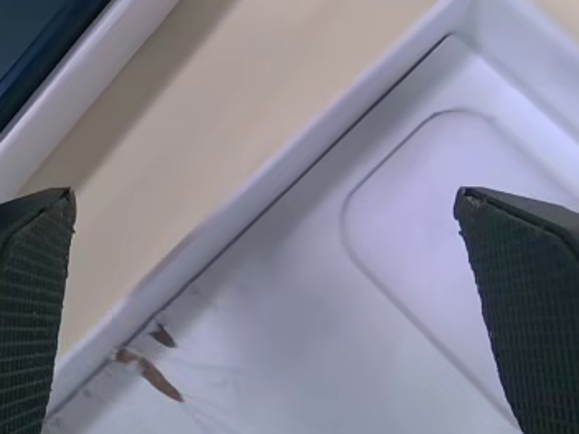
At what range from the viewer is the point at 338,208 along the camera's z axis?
14.2 cm

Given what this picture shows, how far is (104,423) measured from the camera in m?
0.14

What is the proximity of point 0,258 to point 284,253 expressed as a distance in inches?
3.02

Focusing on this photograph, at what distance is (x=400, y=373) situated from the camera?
13.6 cm

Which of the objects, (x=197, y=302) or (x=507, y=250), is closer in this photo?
(x=507, y=250)

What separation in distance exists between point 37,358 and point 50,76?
2.96 inches

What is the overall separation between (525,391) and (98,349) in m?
0.08

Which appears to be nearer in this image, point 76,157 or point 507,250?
point 507,250

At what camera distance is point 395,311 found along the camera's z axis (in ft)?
0.45

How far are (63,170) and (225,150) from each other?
0.04 m

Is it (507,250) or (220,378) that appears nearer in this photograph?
(507,250)

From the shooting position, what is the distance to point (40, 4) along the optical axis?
0.440 ft

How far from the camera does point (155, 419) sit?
13.8cm

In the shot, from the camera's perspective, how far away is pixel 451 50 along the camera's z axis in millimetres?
143

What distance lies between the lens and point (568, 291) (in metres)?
0.08

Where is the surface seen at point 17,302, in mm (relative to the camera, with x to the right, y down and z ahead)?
(-32, 10, 74)

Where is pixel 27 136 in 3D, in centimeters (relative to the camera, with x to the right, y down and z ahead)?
(-5.8, -1.8, 13.7)

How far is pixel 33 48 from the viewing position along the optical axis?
0.438 ft

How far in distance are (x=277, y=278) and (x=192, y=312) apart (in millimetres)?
20

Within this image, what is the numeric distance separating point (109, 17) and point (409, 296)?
3.40 inches

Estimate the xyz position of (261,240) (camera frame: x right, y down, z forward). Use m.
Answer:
(-0.006, 0.005, 0.141)
